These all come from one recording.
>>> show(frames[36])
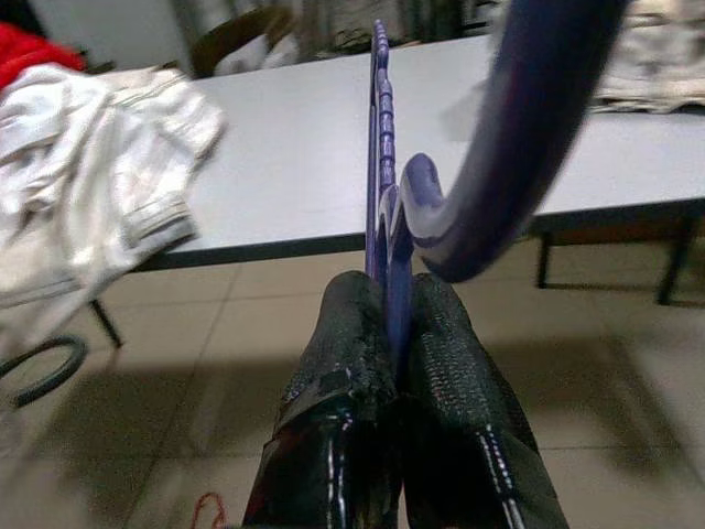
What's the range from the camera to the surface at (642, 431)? Roughly 86.6 cm.
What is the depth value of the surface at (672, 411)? Roughly 88.3 cm.
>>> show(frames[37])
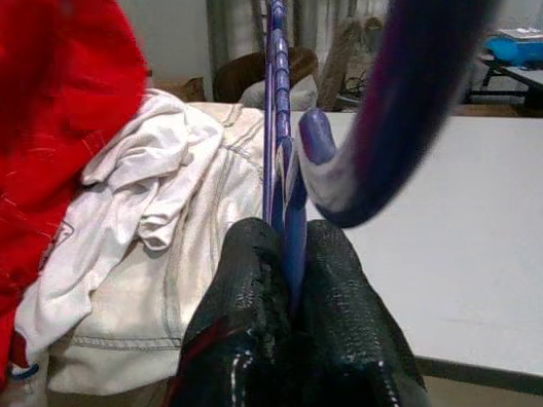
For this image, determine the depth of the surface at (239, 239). Roughly 7.9 cm.
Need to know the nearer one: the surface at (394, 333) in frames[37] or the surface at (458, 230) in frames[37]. The surface at (394, 333) in frames[37].
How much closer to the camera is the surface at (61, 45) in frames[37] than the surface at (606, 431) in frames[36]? 48.1 cm.
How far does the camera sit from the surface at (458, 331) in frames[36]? Roughly 6.9 cm.
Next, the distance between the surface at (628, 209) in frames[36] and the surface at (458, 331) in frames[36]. Roughly 31.5 cm.
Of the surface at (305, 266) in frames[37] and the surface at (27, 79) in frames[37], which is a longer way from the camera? The surface at (27, 79) in frames[37].
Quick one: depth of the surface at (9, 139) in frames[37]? Roughly 36.4 cm.
